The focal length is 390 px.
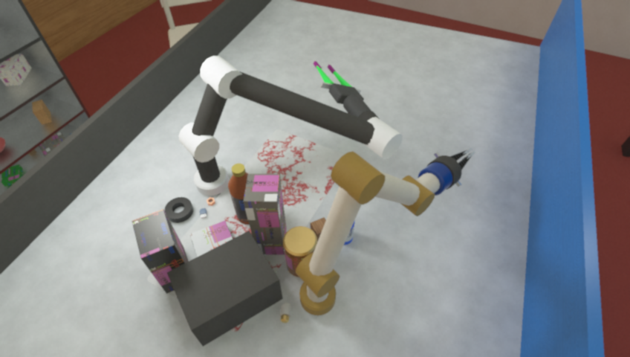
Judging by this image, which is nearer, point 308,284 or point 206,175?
point 308,284

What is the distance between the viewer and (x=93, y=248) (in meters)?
0.954

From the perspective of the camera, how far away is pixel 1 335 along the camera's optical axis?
2.693 ft

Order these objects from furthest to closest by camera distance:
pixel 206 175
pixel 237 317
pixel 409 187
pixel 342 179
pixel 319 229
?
pixel 206 175
pixel 319 229
pixel 237 317
pixel 409 187
pixel 342 179

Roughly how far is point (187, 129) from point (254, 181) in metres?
0.256

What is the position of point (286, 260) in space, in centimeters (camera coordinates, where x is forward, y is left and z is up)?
(87.2, 6.4, -18.4)

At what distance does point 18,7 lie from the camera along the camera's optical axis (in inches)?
58.71

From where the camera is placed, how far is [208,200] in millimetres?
1032

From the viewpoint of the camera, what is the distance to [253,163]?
3.700 feet

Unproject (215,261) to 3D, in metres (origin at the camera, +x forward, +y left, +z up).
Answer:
(0.820, 0.209, -0.175)

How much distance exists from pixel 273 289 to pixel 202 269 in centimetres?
15.4

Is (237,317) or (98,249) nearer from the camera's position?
(237,317)

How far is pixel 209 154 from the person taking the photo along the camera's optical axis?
0.952m

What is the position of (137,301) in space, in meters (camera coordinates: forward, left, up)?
(0.866, 0.395, -0.274)

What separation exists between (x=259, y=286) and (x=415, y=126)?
2.362 ft

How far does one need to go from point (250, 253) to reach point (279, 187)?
0.516ft

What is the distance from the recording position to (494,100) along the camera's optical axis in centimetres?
130.0

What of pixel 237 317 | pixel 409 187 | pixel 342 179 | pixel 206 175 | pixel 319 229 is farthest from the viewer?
pixel 206 175

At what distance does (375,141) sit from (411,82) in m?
0.589

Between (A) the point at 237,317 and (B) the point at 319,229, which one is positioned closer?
(A) the point at 237,317

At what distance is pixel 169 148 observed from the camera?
117.0 cm

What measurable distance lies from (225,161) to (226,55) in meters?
0.551

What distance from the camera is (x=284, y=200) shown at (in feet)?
3.415
